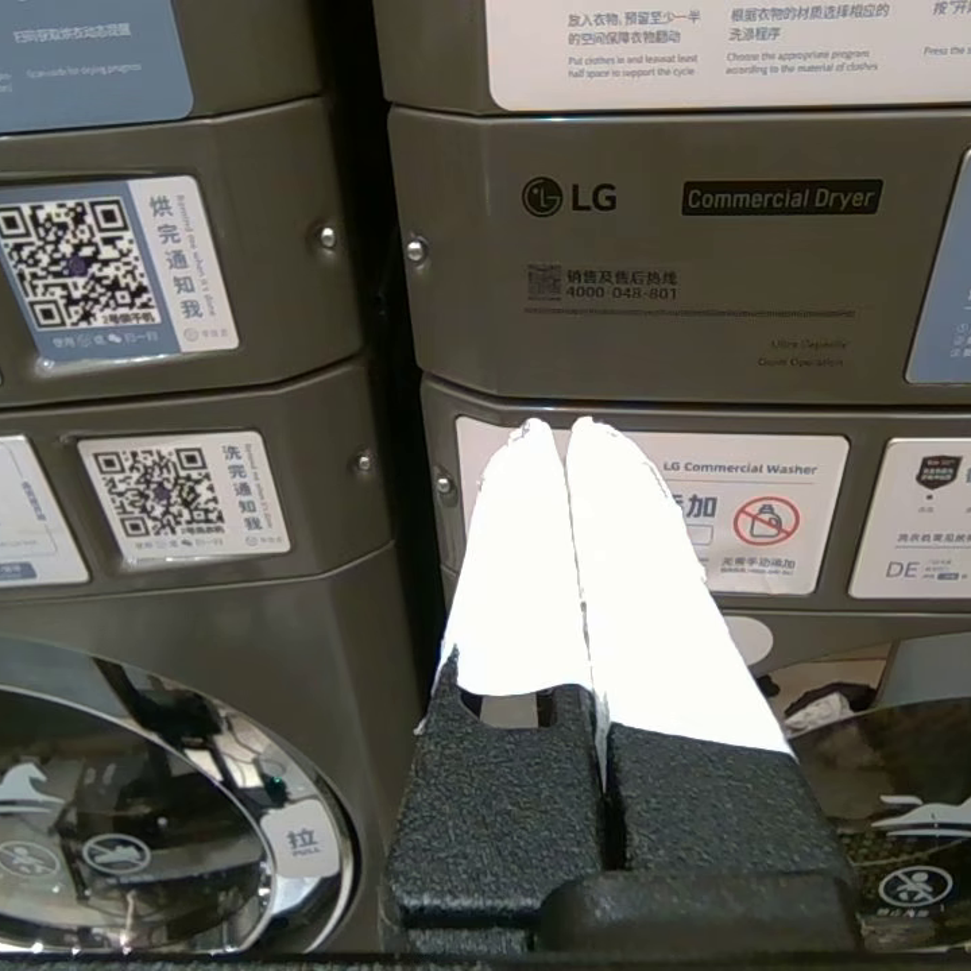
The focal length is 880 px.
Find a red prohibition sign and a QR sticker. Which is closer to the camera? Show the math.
Red prohibition sign: pixel (765, 527), depth ≈ 46.9 cm
QR sticker: pixel (76, 260), depth ≈ 40.9 cm
Compare the depths: 40.9 < 46.9
Answer: QR sticker
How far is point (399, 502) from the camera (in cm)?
55.4
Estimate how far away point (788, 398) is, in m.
0.42
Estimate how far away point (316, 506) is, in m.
0.51
